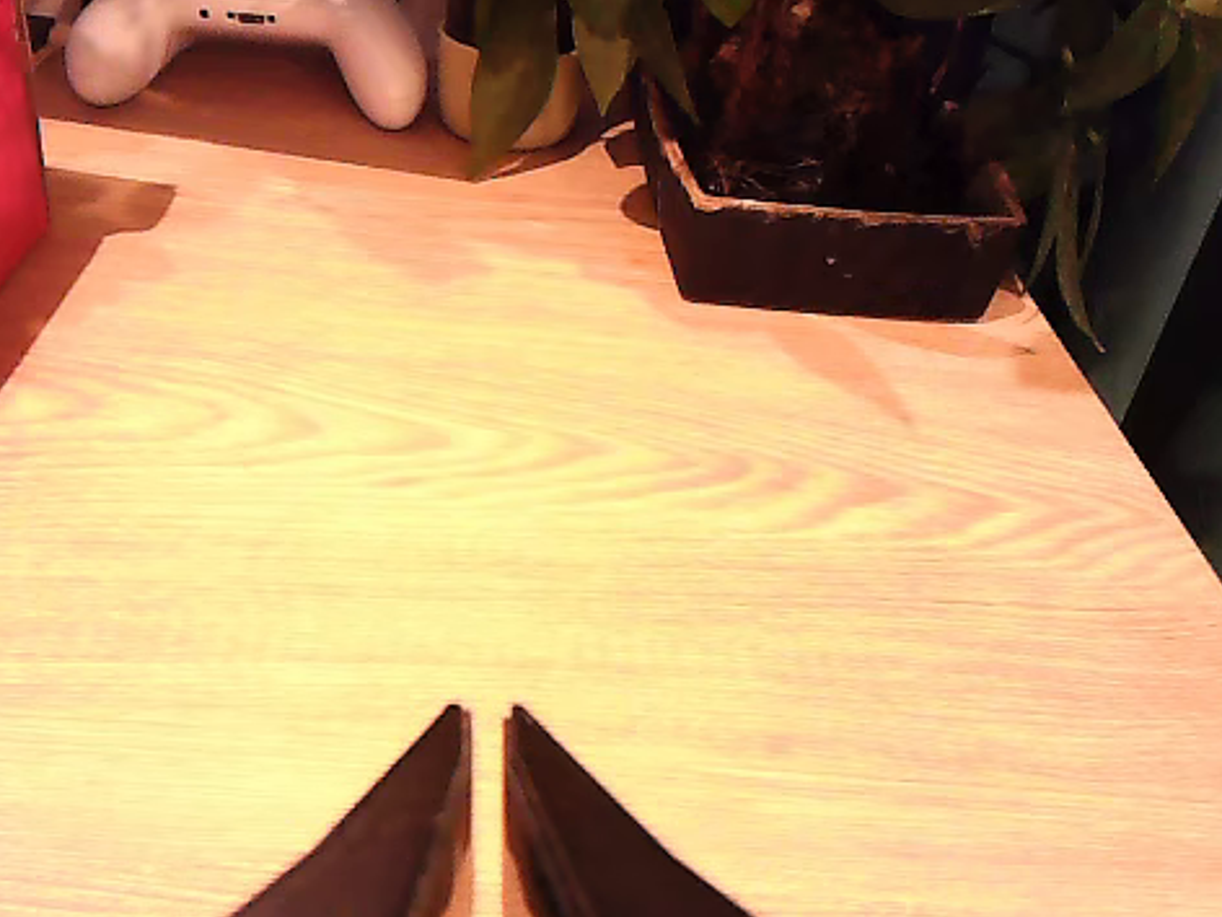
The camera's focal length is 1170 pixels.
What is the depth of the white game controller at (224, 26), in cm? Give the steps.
Physical size ~ 14.7 cm
Opposite edges: (78, 15), (416, 42)
Size in pixels = sqrt((416 - 78)**2 + (42 - 15)**2) = 339 px
Distance from the camera = focal length * physical size / size in pixels = 1170 * 14.7 / 339 = 50.7 cm
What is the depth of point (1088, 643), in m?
0.311
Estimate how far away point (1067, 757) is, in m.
0.281
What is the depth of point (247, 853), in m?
0.244
